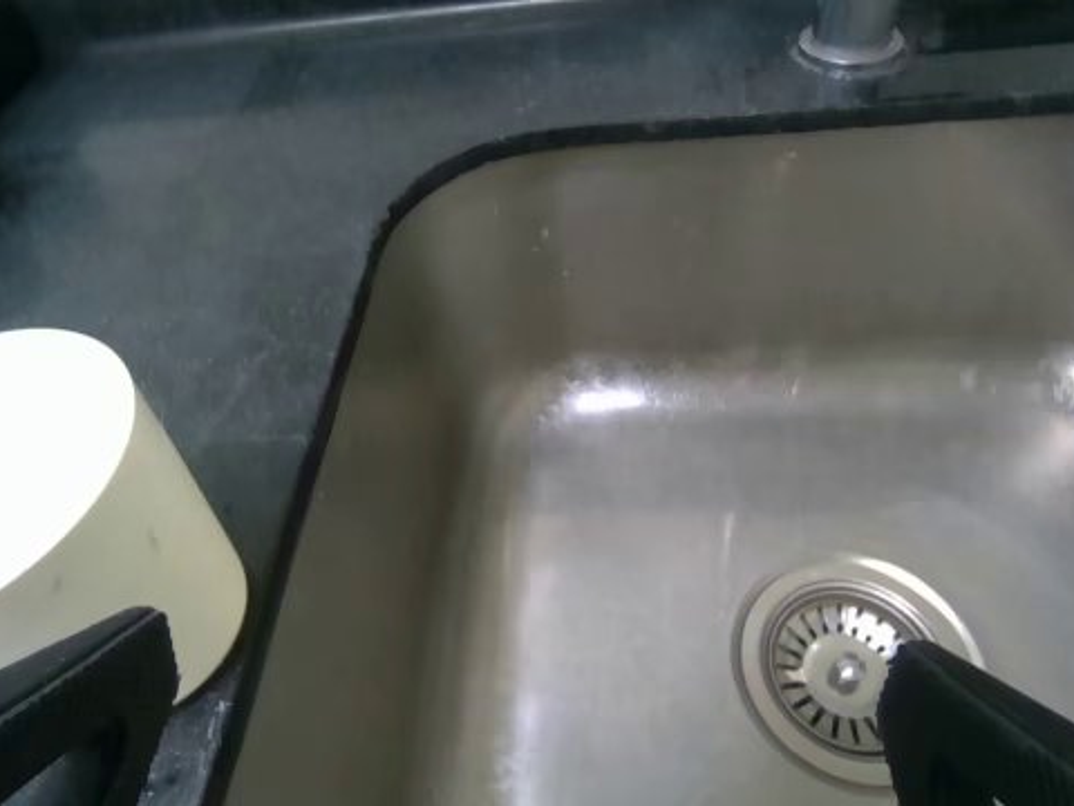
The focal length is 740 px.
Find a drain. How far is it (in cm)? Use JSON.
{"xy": [831, 616], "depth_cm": 38.5}
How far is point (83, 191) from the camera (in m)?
0.37
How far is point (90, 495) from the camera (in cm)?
14.0
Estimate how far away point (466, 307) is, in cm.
40.3
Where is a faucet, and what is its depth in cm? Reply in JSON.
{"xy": [851, 45], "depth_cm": 36.1}
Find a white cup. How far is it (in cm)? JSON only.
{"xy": [16, 518], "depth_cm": 13.9}
